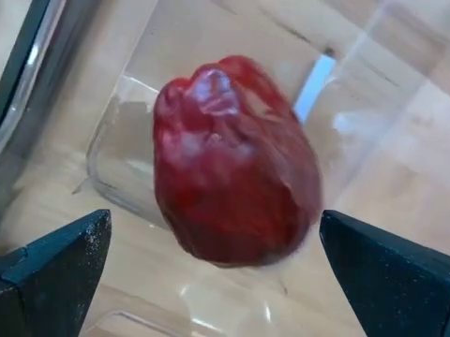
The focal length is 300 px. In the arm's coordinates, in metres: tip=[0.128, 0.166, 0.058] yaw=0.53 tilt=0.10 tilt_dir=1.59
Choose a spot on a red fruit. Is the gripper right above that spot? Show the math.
Red fruit: pixel (239, 183)
Where the gripper would land: (218, 216)
Offset right in the picture ≈ 0.008 m
Offset up in the picture ≈ 0.013 m
Picture right, in the arm's axes = (cos(yaw), sin(yaw)) = (cos(0.53), sin(0.53)) = (0.863, 0.506)
Picture up, in the arm's axes = (-sin(yaw), cos(yaw)) = (-0.506, 0.863)
Move = offset right * picture right + offset up * picture up = 0.008 * (0.863, 0.506) + 0.013 * (-0.506, 0.863) = (0.000, 0.015) m
Goal = tip + move = (0.128, 0.166) + (0.000, 0.015) = (0.128, 0.181) m
Distance to move = sqrt(0.000^2 + 0.015^2) = 0.015 m
Lined up (within 0.02 m)? 0.015 < 0.02, so yes
